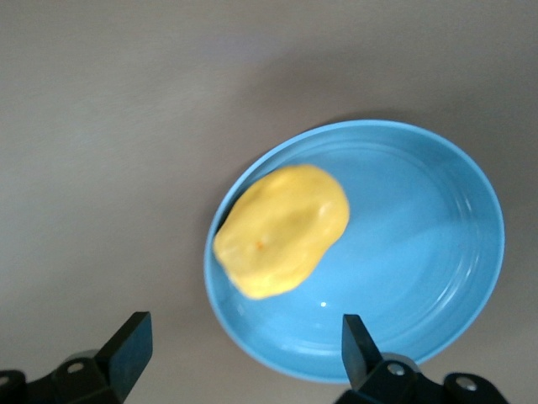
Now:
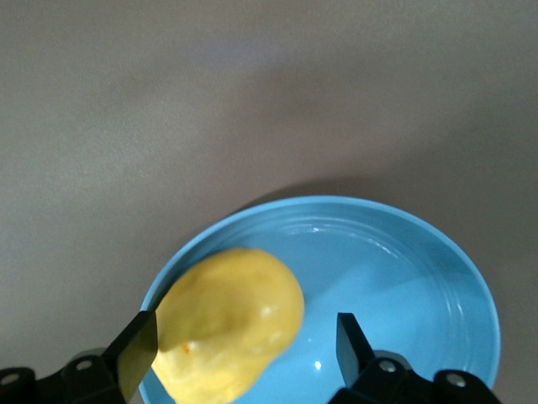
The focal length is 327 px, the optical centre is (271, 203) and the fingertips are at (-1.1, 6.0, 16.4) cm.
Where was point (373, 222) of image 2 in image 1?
[404, 145]
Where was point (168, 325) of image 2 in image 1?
[241, 228]
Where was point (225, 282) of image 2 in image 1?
[288, 187]
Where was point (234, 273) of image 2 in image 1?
[293, 180]
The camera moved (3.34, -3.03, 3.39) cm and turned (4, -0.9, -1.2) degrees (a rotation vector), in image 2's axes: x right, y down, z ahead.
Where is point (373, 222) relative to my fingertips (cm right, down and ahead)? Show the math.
In image 1: (404, 145)
Lens distortion: small
With the camera's turn undone = (404, 145) rotated by (-4, 0.9, 1.2) degrees = (410, 171)
Shift in y = 171 - 222 = -51 px
Pixels from centre = 171 - 203 = -32 px
Depth = (focal length · move down - pixels from centre · move ahead) / shift = (327 · (-3.03) - (-32) · 3.39) / (-51) = (-990.81 - (-108.48)) / (-51) = -882.33 / (-51) = 17.3 cm
Right of the camera = (x - centre x) · depth / focal length = (373 - 271) · 17.3 / 327 = 5.4 cm
Down from the camera = (y - centre y) · depth / focal length = (222 - 203) · 17.3 / 327 = 1.0 cm
From the fingertips = (right, down, depth) - fingertips = (5.4, 1.0, 17.3) - (-1.1, 6.0, 16.4) = (6.5, -5.0, 0.9) cm
Would closing now pinch that exact spot? no
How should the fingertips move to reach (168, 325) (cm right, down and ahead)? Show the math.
In image 1: (241, 228)
Lens distortion: small
With the camera's turn undone = (241, 228) rotated by (-4, 0.9, 1.2) degrees = (245, 250)
Shift in x = 245 - 168 = 77 px
Pixels from centre = 245 - 271 = -26 px
Depth = (focal length · move right - pixels from centre · move ahead) / shift = (327 · 3.34 - (-26) · 3.39) / 77 = (1092.18 - (-88.14)) / 77 = 1180.32 / 77 = 15.3 cm
Right of the camera = (x - centre x) · depth / focal length = (168 - 271) · 15.3 / 327 = -4.8 cm
Down from the camera = (y - centre y) · depth / focal length = (325 - 203) · 15.3 / 327 = 5.7 cm
From the fingertips = (right, down, depth) - fingertips = (-4.8, 5.7, 15.3) - (-1.1, 6.0, 16.4) = (-3.7, -0.3, -1.1) cm
Would closing now pinch that exact spot? maybe
